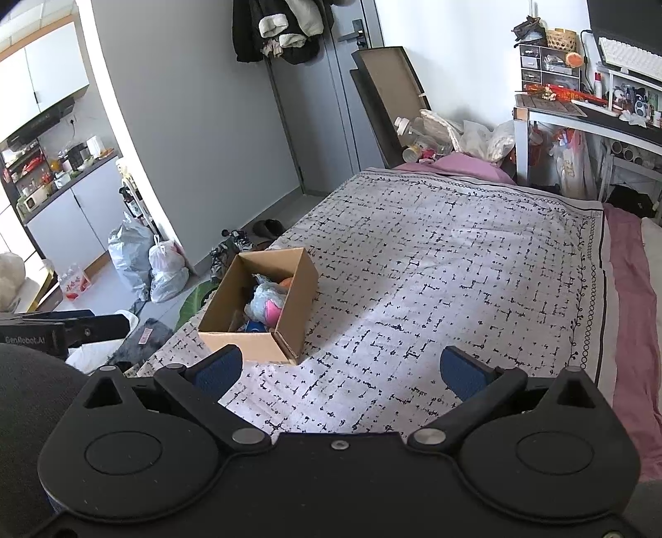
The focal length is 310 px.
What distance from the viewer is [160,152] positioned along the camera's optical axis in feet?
4.072

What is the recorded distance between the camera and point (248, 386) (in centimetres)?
48.3

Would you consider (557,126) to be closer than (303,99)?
Yes

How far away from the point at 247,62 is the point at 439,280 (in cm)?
157.0

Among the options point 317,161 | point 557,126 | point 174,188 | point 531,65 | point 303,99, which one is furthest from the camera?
point 317,161

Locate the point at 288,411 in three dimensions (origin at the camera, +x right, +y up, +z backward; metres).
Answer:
(-0.077, -0.210, -0.431)

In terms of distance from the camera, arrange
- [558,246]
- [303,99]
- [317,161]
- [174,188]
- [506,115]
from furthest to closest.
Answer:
[317,161] → [303,99] → [174,188] → [506,115] → [558,246]

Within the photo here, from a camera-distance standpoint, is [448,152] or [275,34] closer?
[448,152]

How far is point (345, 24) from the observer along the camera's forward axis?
112.6 centimetres

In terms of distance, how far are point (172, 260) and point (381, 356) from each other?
1.388 metres

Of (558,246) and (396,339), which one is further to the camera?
(558,246)

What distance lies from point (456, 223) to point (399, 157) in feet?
1.702

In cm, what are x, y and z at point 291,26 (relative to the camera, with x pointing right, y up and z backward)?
(-22.0, 113.1, -107.4)

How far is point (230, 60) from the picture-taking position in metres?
1.331

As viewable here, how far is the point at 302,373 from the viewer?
482mm

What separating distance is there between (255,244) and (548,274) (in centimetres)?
147.4

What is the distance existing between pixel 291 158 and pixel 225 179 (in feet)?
1.697

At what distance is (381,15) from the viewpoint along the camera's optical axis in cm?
101.1

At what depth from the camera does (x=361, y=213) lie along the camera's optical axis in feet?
2.623

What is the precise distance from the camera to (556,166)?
0.900m

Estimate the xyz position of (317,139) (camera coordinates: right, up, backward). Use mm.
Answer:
(-128, 801, -1730)

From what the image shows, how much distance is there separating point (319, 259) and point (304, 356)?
25.4cm

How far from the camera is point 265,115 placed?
1.667 metres
